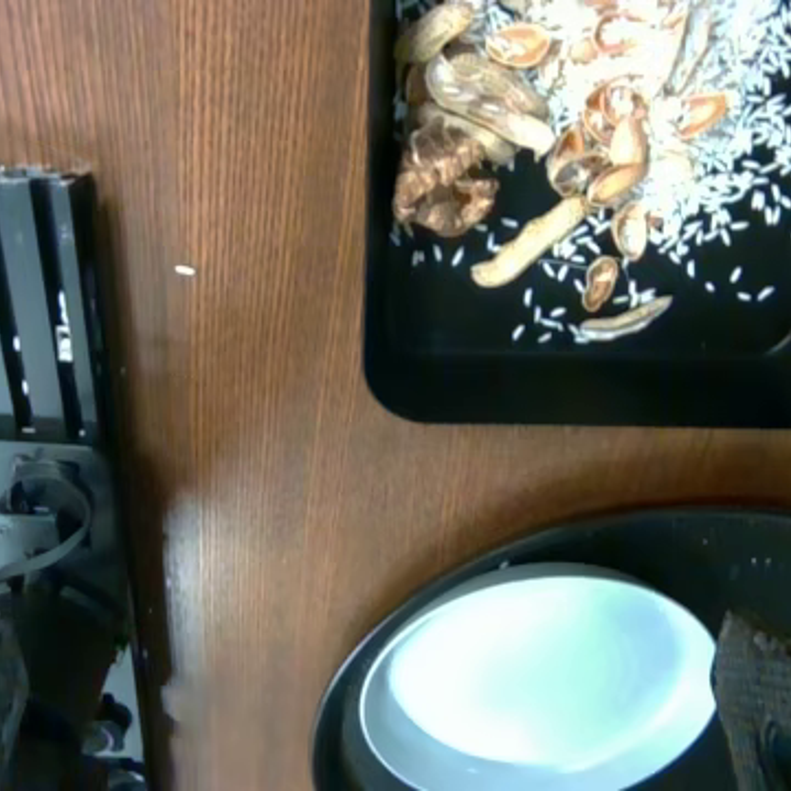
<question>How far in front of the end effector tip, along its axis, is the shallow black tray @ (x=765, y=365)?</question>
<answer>0.197 m.</answer>
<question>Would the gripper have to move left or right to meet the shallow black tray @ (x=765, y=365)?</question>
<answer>Right, no doubt.</answer>
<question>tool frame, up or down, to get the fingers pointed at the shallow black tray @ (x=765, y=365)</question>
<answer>Move down.</answer>
